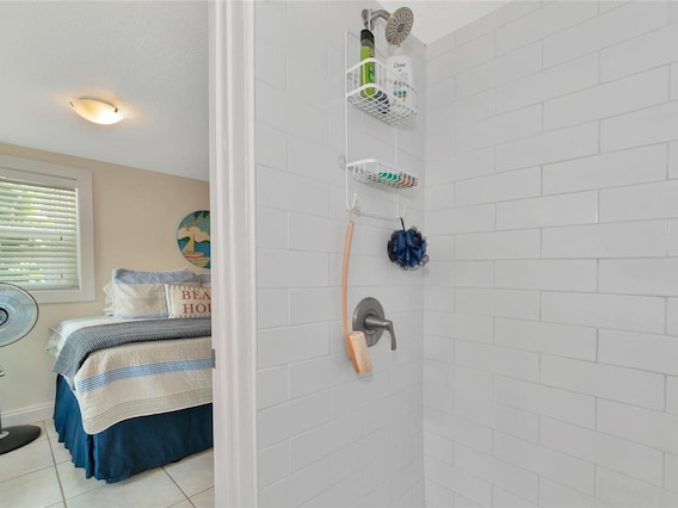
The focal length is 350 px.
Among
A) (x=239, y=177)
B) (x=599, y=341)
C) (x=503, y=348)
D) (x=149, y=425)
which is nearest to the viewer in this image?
(x=239, y=177)

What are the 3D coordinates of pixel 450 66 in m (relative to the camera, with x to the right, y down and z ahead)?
(0.46, -0.78, 1.42)

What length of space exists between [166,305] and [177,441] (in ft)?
3.83

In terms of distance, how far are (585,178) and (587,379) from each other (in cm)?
64

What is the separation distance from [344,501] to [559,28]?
1.72 m

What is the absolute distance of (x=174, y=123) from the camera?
2.54 m

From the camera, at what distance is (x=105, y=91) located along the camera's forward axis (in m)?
2.10

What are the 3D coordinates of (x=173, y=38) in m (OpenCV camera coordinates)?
(-0.78, -1.01, 1.64)

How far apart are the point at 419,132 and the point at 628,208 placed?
0.78m

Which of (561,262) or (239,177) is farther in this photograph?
(561,262)

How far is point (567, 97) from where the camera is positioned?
1.13 meters

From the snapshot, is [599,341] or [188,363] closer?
[599,341]

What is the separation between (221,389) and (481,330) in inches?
37.5

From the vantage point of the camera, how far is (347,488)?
1.13m

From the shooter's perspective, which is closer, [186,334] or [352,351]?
[352,351]

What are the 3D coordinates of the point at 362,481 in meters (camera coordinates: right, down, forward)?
(0.08, 0.78, 1.18)

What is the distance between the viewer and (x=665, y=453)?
0.96m

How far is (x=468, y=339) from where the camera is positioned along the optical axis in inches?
53.4

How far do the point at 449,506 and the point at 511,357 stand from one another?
696 millimetres

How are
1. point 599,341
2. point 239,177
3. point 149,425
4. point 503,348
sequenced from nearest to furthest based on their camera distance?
1. point 239,177
2. point 599,341
3. point 503,348
4. point 149,425

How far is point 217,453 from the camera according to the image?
3.01 ft

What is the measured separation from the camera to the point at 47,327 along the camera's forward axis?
9.65 feet

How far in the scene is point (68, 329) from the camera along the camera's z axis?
253cm
